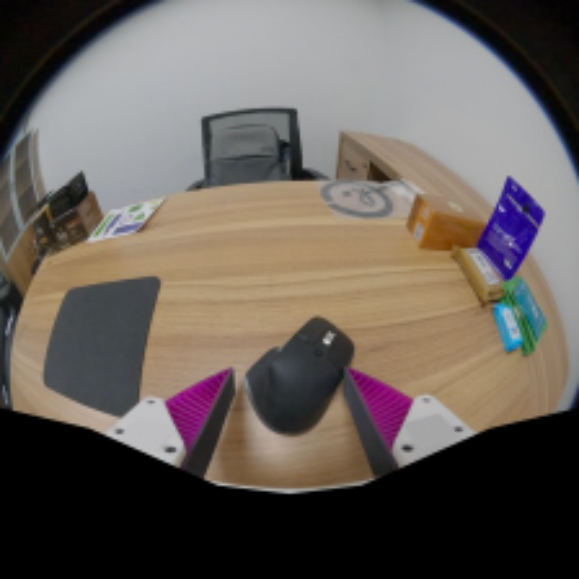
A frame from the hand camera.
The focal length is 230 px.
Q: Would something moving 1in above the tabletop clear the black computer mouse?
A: Nope.
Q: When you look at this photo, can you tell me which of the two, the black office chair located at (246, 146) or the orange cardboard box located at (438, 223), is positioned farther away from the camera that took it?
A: The black office chair.
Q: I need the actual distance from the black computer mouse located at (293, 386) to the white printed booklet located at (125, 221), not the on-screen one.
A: 20.5in.
